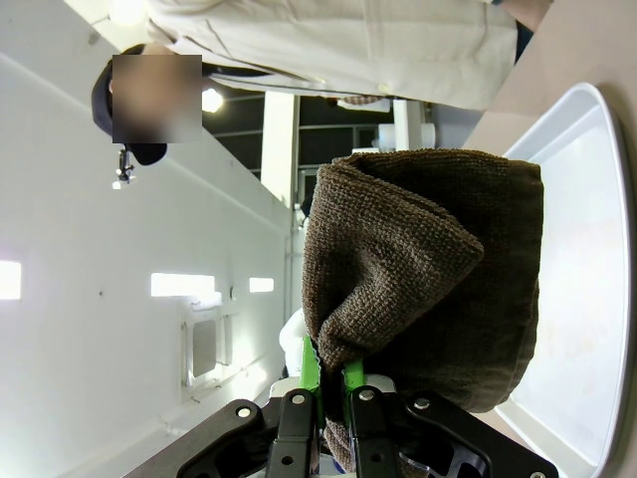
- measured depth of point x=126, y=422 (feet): 6.6
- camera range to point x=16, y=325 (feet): 4.4
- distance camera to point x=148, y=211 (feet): 8.2
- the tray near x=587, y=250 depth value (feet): 0.9
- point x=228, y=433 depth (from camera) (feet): 0.3
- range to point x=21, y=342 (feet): 4.5
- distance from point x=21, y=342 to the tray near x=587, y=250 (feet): 6.9
